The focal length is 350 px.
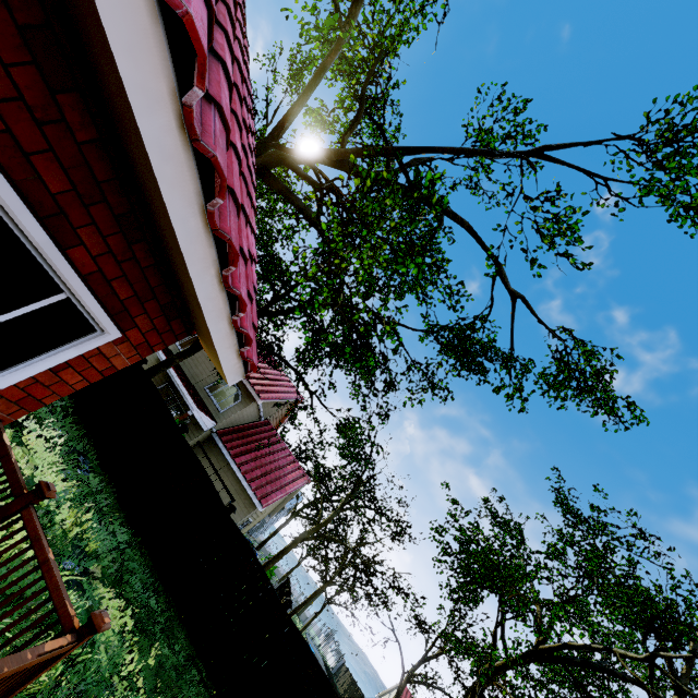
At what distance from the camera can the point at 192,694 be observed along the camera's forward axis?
23.7 feet

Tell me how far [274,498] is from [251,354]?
1841 cm

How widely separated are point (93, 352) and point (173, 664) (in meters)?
7.99

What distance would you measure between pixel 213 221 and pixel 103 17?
38.5 inches

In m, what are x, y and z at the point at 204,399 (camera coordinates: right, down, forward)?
(-8.59, 3.02, 20.75)

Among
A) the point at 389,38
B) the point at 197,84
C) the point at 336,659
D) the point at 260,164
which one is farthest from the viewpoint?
the point at 336,659

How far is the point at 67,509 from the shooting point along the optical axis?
7.21 metres

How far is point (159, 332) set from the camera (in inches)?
137

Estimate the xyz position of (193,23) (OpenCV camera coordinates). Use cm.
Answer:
(-60, -125, 134)

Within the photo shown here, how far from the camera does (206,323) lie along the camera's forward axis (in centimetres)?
286

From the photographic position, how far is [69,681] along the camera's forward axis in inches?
181

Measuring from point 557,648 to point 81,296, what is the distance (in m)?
16.5

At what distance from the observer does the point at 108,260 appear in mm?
2584

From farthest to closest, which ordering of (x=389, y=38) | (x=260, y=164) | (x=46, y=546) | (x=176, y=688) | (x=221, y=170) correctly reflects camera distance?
1. (x=389, y=38)
2. (x=260, y=164)
3. (x=176, y=688)
4. (x=46, y=546)
5. (x=221, y=170)

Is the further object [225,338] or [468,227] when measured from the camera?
[468,227]

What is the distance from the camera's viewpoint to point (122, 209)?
2.38 metres

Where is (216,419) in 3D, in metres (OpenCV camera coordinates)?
(-7.70, 4.09, 20.28)

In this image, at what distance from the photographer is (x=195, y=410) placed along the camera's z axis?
1733 cm

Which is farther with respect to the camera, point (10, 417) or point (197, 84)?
point (10, 417)

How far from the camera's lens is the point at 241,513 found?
1900cm

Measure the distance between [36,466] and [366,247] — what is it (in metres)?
8.66

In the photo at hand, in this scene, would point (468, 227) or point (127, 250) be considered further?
point (468, 227)

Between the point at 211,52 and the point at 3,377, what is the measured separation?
285 cm
